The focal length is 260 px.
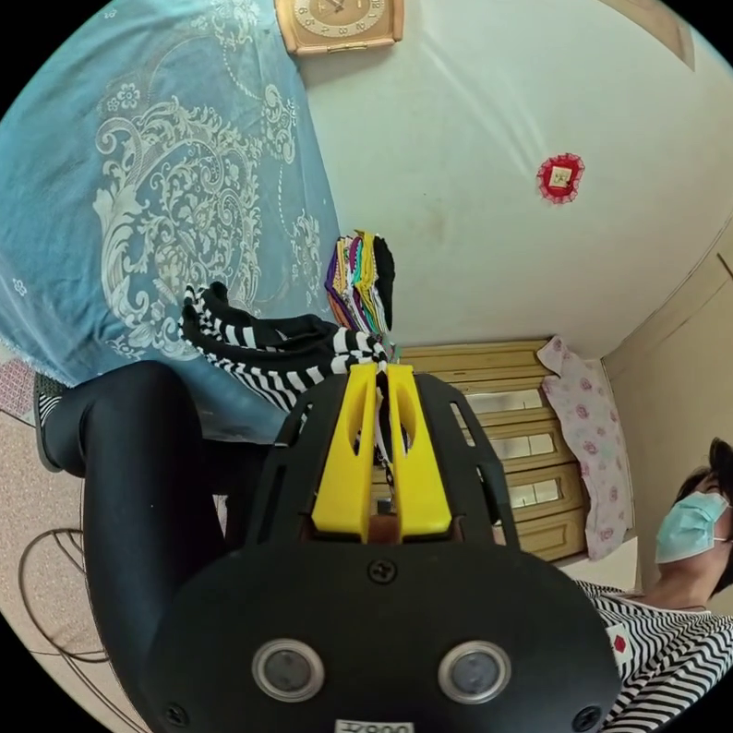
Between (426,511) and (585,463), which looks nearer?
(426,511)

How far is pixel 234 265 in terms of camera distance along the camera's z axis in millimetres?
462

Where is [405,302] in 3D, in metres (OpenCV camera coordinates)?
(0.309, -0.513, 2.014)

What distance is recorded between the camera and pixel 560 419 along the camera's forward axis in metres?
1.93

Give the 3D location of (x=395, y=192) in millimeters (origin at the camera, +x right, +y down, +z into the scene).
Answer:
(142, -919, 1188)

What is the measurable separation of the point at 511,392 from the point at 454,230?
1604mm

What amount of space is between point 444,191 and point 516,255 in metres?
0.71

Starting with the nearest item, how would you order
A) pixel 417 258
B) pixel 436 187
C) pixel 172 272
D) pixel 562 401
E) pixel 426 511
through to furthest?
pixel 426 511
pixel 172 272
pixel 436 187
pixel 417 258
pixel 562 401

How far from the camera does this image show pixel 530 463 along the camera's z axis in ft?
6.32

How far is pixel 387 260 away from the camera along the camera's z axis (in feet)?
4.16

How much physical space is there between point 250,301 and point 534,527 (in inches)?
99.82

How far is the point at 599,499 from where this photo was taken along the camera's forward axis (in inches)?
57.30

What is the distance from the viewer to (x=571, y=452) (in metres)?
1.86

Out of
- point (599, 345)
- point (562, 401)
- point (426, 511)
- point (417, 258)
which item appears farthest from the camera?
point (599, 345)

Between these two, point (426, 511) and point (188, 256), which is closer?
point (426, 511)

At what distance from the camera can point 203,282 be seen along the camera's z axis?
0.37 metres

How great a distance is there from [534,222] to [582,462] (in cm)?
195.5

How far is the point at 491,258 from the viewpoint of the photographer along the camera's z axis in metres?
1.55

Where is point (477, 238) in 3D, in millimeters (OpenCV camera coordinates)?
(687, -808, 1420)

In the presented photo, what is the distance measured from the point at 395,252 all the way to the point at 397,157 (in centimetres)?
62.3

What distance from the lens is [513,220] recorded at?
1.25m

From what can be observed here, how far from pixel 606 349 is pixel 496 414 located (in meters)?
2.11

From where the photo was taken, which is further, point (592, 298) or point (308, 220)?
point (592, 298)
